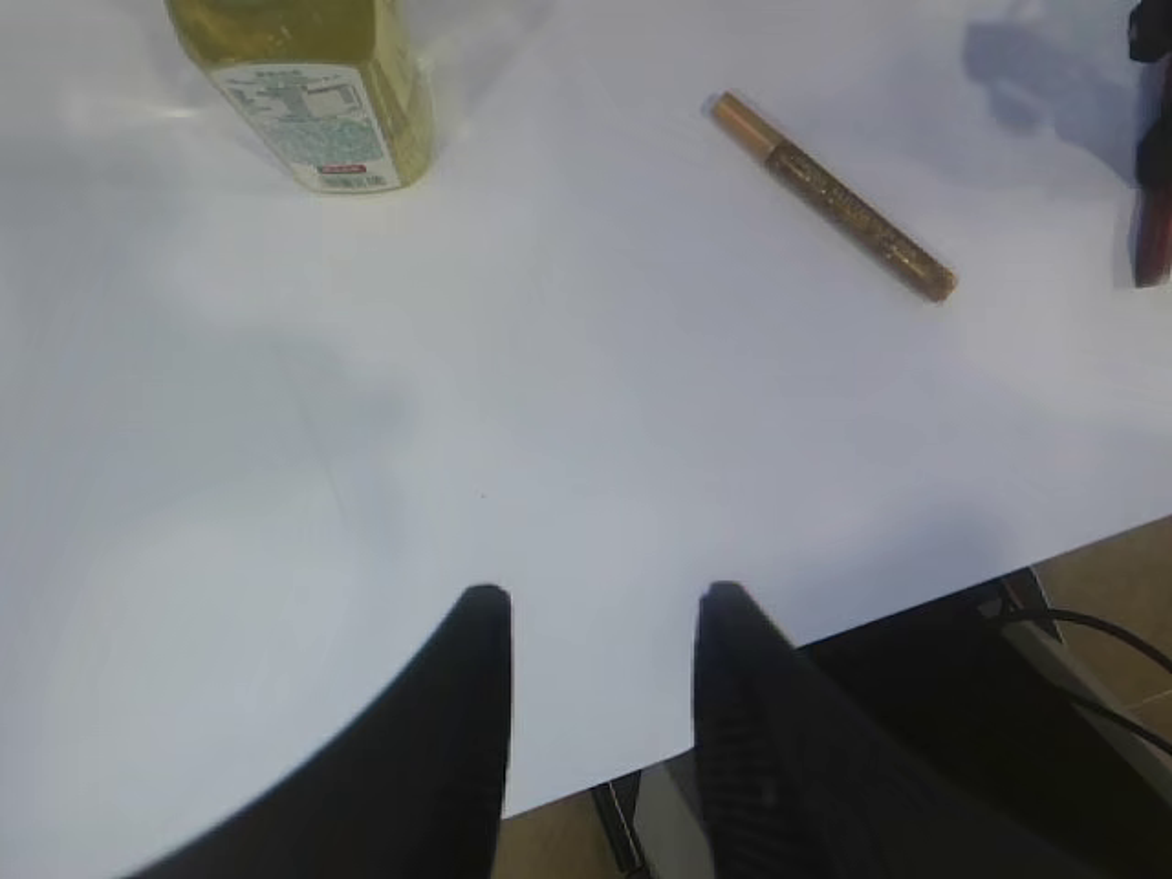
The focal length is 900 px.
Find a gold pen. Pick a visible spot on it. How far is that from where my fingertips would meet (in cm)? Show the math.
Where the fingertips would meet: at (604, 646), depth ~ 12.0 cm
Gold pen: at (766, 145), depth ~ 38.6 cm
Forward = object depth - fingertip depth = 38.6 - 12.0 = 26.6 cm
Right of the fingertips ~ 7.4 cm
Down from the fingertips ~ -14.5 cm
Straight-line distance = sqrt(forward**2 + right**2 + down**2) = sqrt(26.6**2 + 7.4**2 + (-14.5)**2) = 31.2 cm
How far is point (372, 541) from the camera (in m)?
0.39
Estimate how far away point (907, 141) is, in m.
0.40
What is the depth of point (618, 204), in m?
0.40
